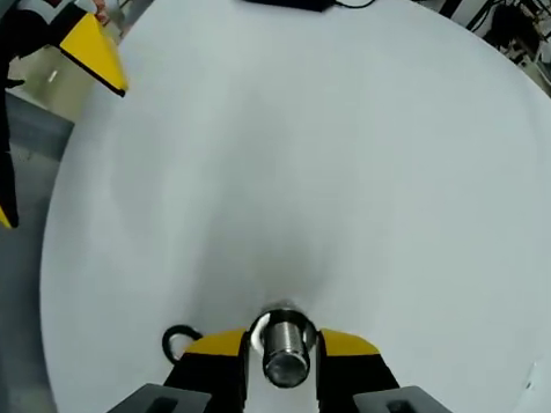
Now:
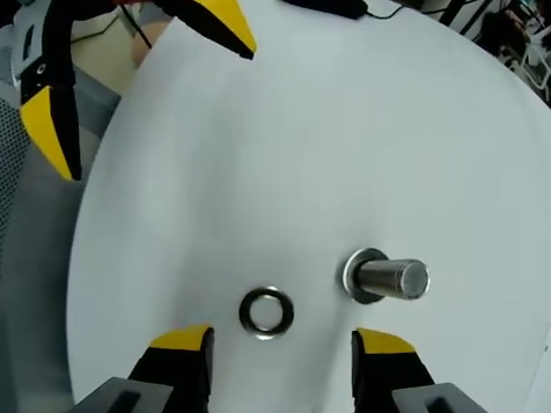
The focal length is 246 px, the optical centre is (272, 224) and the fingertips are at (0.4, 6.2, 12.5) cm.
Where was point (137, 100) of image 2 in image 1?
[86, 127]
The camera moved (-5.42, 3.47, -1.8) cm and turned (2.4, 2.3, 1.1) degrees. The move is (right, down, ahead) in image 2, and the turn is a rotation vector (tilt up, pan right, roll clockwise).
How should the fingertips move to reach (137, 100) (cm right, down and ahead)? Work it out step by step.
In image 1: (86, 127)
Lens distortion: too large to triangulate
Depth by eye: about 18.1 cm
Right of the camera: about -12.5 cm
Down from the camera: about -11.6 cm
Offset = (right, down, depth) - fingertips = (-12.5, -11.6, 18.1) - (0.4, 6.2, 12.5) = (-12.9, -17.8, 5.6) cm
Between the fingers? no
